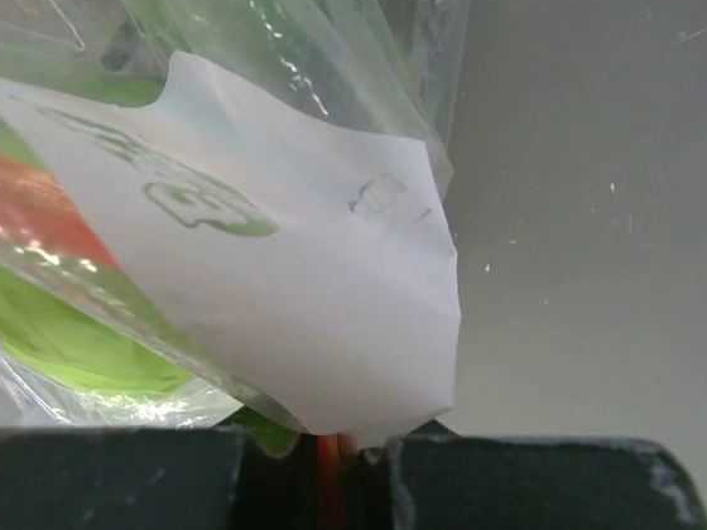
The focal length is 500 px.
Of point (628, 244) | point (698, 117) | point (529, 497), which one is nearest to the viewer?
point (529, 497)

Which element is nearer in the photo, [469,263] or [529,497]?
[529,497]

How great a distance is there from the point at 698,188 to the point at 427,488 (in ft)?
0.52

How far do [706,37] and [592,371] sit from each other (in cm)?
11.4

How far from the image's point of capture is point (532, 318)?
18.1 cm

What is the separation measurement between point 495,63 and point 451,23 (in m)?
0.02

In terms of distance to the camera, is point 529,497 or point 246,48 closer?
point 529,497

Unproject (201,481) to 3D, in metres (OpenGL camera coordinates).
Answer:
(-0.010, -0.014, -0.032)

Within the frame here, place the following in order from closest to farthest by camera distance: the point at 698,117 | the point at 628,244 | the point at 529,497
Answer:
the point at 529,497 → the point at 698,117 → the point at 628,244

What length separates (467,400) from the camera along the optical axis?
20.6 cm

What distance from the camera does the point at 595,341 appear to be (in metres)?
0.18

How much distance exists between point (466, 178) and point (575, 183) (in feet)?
0.11

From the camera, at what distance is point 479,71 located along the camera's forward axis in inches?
5.89

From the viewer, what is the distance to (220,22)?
15.4 centimetres

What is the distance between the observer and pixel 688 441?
187 millimetres

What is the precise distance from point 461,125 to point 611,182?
5.0cm

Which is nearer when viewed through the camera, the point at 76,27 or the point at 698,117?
the point at 698,117

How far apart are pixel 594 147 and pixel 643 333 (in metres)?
0.07

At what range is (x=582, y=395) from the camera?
0.19 metres

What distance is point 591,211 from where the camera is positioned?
0.522 ft

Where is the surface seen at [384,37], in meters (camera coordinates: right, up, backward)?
(0.009, 0.070, -0.151)

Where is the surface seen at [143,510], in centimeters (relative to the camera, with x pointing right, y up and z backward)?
(-1.3, -1.5, -3.0)

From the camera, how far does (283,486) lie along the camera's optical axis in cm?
4.5
